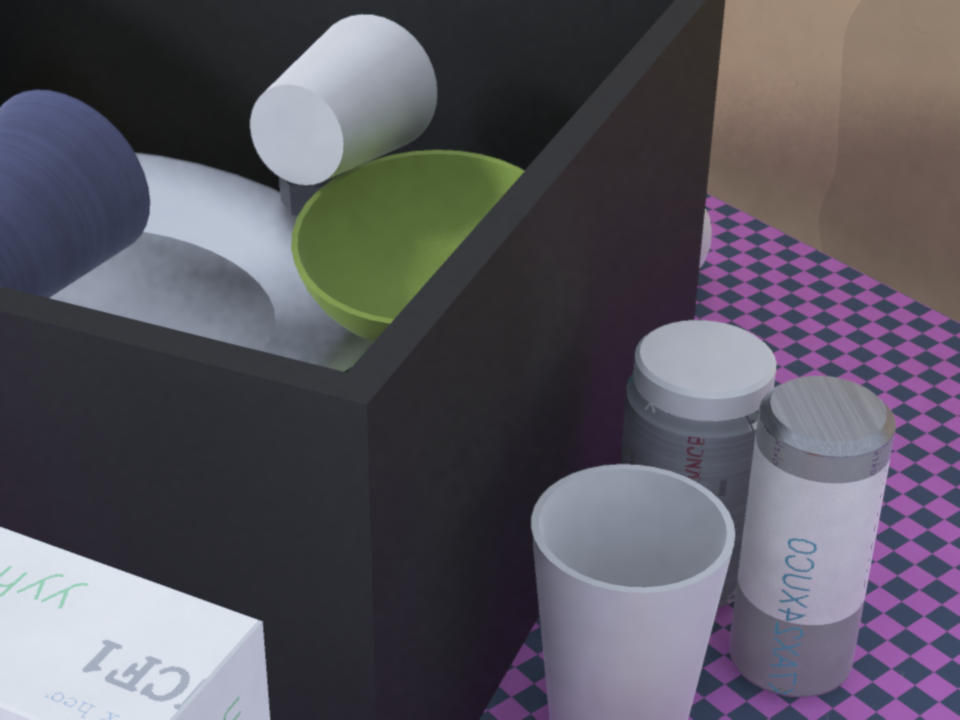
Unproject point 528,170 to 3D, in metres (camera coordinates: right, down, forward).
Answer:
(0.018, -0.072, 0.636)

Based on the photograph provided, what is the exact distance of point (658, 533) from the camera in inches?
26.41

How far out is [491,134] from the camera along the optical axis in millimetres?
898

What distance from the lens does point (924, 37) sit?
964mm

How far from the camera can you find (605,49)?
2.775 feet

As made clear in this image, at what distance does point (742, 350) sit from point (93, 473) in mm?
287

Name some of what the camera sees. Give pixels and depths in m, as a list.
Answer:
- can (809, 533): 0.659 m

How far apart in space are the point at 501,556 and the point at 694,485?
0.08 meters

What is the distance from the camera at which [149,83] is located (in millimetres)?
970

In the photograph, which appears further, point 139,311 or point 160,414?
point 139,311

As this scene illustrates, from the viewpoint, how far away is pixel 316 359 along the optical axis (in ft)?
2.50

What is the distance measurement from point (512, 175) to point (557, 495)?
8.05 inches

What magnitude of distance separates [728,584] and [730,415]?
92 millimetres

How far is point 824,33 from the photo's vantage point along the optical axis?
3.353ft

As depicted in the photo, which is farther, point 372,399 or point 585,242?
point 585,242

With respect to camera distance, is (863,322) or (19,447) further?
(863,322)

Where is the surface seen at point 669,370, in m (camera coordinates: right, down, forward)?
(0.079, 0.004, 0.702)

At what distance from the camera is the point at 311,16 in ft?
2.97
